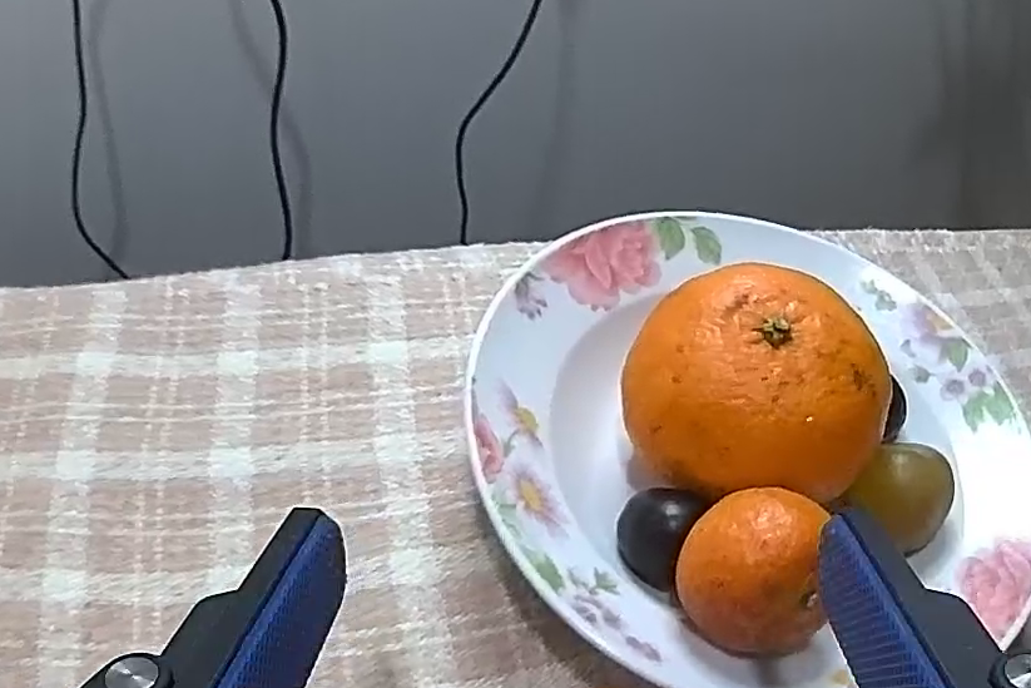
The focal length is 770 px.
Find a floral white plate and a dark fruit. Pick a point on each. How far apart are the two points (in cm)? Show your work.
Floral white plate: pixel (550, 451), depth ≈ 20.1 cm
Dark fruit: pixel (655, 524), depth ≈ 18.3 cm
Offset in the image plane ≈ 3.0 cm
Depth offset = 20.1 - 18.3 = 1.8 cm
Total distance = √(offset in the image plane² + depth offset²) = √(3.0² + 1.8²) = 3.5 cm
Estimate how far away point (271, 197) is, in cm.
43.5
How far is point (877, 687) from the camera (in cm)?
8.8
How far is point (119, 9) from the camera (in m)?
0.324
